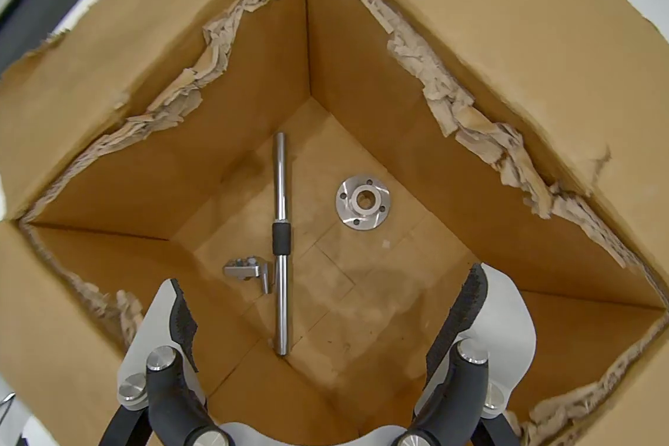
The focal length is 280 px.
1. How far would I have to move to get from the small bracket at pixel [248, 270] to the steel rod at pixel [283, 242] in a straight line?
~0.044 metres.
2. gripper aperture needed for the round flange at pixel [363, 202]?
~0.058 metres.
